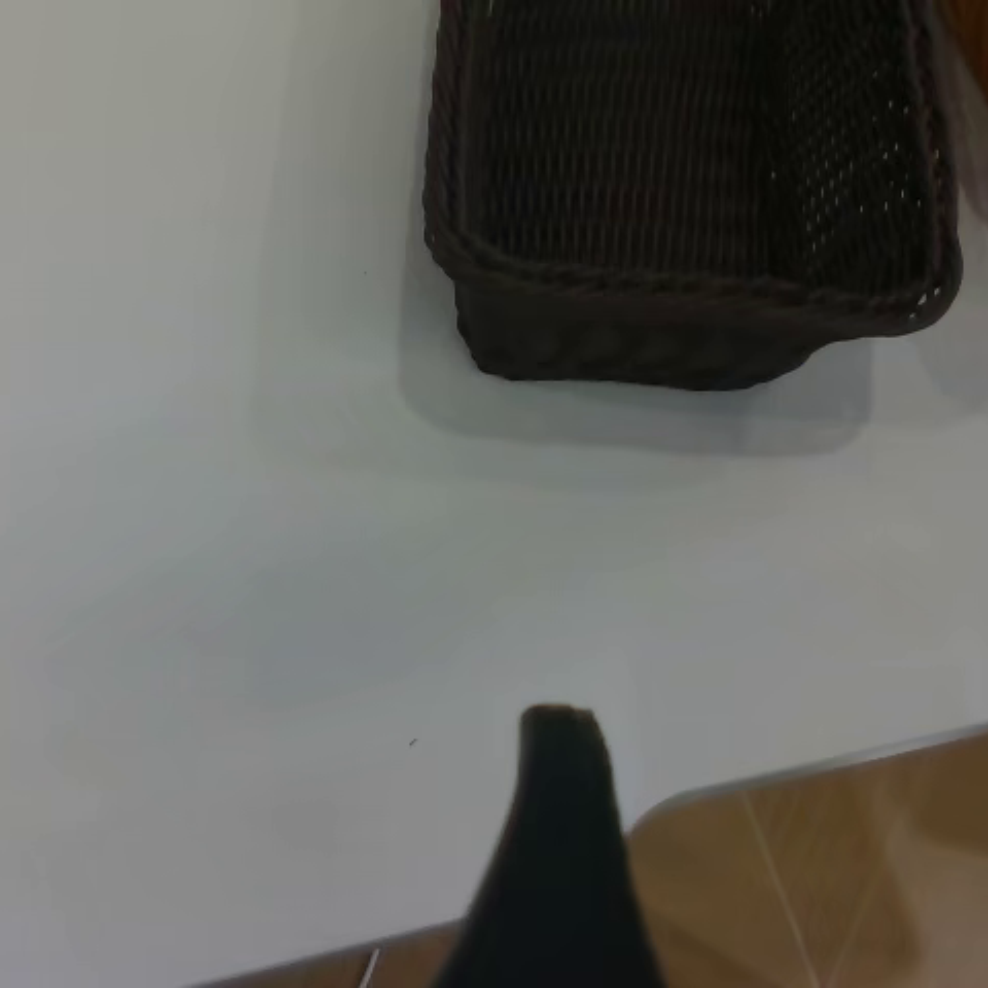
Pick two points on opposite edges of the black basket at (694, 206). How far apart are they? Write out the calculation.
True size ≈ 19.3 cm
Opposite edges: (422, 195), (956, 195)
Size in pixels = 956 - 422 = 534 px
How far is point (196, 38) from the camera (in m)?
0.638
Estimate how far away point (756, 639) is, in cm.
50.4
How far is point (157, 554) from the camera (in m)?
0.515
